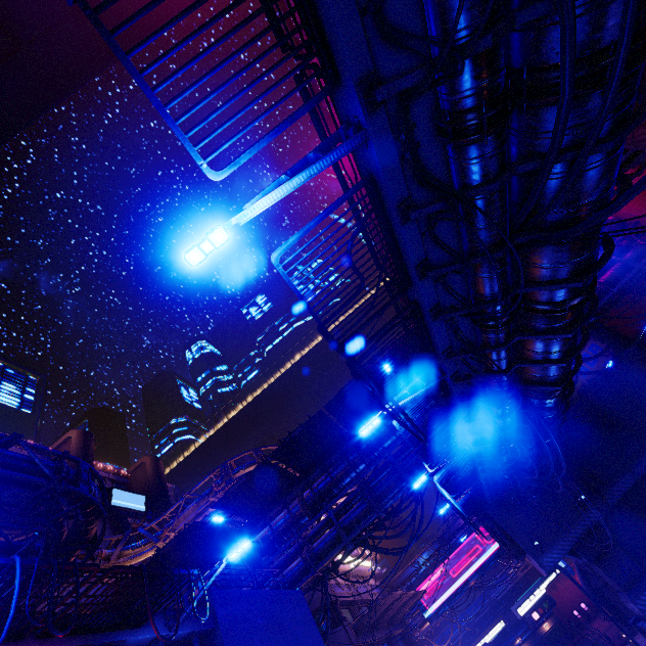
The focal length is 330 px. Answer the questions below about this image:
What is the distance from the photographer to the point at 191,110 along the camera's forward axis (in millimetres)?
3852

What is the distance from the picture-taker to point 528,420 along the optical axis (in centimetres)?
1249

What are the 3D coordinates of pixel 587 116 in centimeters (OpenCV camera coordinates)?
(373, -293, 463)

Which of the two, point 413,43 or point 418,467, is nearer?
point 413,43

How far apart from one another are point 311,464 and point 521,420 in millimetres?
13461

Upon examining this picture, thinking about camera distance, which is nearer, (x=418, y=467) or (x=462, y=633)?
(x=418, y=467)

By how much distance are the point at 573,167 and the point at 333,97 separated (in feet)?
12.2

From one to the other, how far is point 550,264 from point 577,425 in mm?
28545

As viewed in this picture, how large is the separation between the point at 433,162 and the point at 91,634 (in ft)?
43.8

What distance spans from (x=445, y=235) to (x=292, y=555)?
21973 millimetres

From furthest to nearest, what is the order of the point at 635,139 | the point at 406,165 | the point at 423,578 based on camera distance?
the point at 423,578, the point at 635,139, the point at 406,165

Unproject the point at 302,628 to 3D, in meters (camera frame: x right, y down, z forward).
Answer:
(-0.98, 14.10, 15.08)

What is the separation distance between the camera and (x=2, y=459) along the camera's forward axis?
14.6 meters

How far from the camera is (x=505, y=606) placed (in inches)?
2190

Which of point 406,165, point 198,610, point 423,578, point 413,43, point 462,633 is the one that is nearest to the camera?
point 413,43

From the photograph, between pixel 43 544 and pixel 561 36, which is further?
pixel 43 544

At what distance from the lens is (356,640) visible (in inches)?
959

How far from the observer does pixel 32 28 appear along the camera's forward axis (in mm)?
37546

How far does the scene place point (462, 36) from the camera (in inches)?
157

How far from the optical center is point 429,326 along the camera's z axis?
8446 mm

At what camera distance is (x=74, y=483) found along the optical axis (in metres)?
17.0

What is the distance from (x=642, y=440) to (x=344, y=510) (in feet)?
80.1

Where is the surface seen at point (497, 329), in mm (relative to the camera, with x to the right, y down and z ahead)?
(4392, 164, 8252)
